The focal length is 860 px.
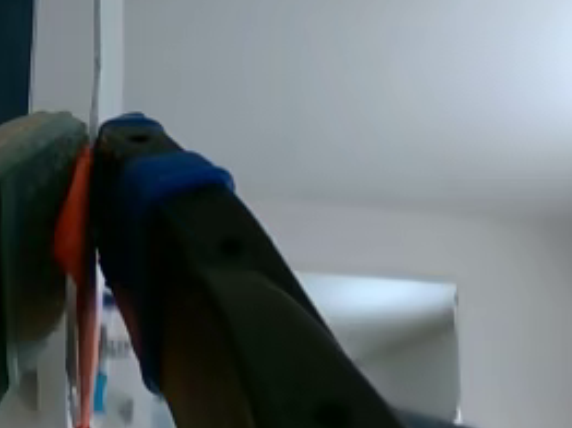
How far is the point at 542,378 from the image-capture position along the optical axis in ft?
8.418

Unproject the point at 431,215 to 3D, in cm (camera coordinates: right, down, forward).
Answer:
(42.8, -0.2, 266.1)

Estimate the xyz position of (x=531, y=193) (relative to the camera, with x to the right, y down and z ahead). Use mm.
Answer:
(674, -64, 2486)

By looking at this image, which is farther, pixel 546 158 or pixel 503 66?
pixel 546 158

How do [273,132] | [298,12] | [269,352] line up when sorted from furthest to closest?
[273,132], [298,12], [269,352]

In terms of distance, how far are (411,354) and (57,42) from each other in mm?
1604

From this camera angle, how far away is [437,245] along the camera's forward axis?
2641 mm

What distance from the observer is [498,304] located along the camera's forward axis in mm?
2612

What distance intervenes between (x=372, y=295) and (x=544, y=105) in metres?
0.860

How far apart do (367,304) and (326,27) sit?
116.9 cm

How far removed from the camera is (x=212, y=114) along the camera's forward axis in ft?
6.934

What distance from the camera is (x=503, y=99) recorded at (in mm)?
1980

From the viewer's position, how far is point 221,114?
2112 mm

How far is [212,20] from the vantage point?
1711 millimetres

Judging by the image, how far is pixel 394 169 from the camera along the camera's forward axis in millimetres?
2369

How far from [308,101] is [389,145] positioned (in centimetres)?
30.6

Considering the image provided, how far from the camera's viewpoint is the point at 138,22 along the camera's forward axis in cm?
172.5

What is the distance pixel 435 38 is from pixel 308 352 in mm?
1746

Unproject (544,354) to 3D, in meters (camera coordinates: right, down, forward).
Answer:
(0.723, 0.392, 2.584)

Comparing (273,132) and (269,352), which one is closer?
(269,352)

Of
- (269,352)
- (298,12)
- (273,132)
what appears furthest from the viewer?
(273,132)

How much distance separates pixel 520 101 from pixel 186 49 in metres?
0.762
